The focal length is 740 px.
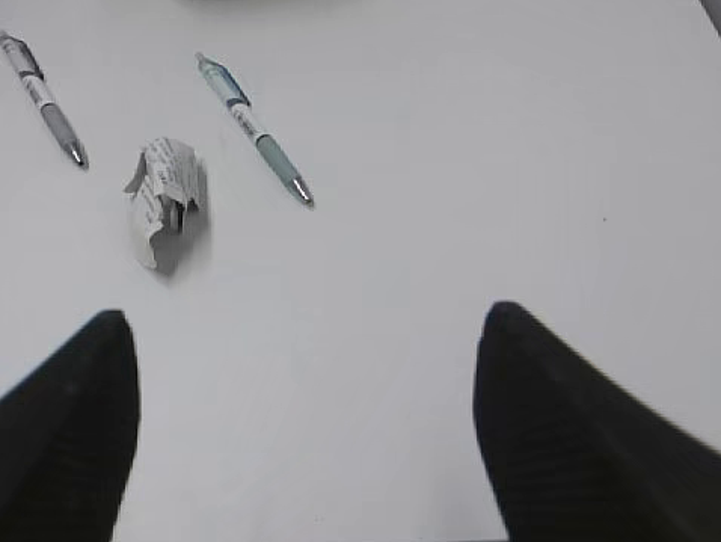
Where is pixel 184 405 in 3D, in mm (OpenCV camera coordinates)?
(-84, 64, 357)

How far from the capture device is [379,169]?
43.0cm

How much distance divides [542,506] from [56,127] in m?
0.416

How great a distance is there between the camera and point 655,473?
0.077 meters

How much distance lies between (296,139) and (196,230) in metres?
0.085

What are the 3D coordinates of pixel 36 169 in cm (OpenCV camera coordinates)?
(-19.4, -6.0, 43.2)

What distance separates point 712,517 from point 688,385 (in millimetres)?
320

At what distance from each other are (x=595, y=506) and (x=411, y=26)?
1.491 ft

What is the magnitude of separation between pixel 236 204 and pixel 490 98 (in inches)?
6.77

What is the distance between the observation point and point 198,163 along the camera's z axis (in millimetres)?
434

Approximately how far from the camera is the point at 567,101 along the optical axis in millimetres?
457

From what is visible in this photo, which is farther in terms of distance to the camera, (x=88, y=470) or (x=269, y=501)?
(x=269, y=501)

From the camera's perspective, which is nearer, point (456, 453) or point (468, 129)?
point (456, 453)

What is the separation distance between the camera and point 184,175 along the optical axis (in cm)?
39.5

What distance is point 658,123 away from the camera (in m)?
0.447

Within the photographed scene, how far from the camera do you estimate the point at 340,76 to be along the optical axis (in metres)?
0.471

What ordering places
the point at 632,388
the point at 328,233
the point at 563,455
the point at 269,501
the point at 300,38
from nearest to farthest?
the point at 563,455 → the point at 269,501 → the point at 632,388 → the point at 328,233 → the point at 300,38

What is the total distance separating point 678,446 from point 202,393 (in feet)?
0.987

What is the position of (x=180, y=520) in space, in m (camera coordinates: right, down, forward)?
(-0.079, 0.108, 0.331)

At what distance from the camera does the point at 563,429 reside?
0.090 metres

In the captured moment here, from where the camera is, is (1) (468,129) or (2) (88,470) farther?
(1) (468,129)

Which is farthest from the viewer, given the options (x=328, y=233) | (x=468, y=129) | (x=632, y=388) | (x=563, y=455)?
(x=468, y=129)

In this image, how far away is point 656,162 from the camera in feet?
1.419
